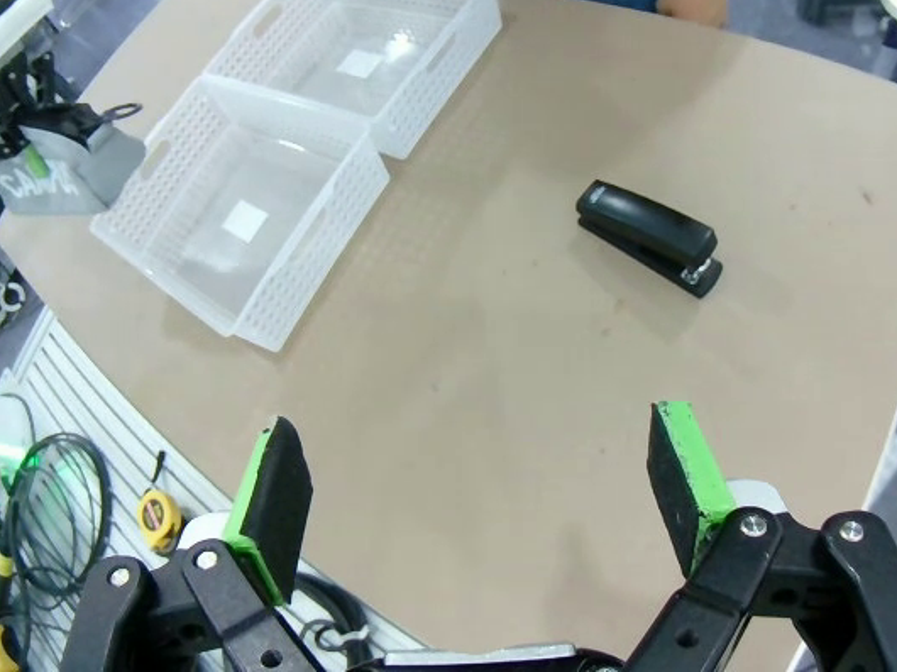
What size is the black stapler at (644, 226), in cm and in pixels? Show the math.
Actual size: about 11.8 cm
Endpoints: (586, 190), (720, 272)
Apparent size = sqrt((720 - 586)^2 + (272 - 190)^2) = 157 px
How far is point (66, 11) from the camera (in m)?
2.901
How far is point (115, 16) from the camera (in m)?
2.599
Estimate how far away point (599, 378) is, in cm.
44.0
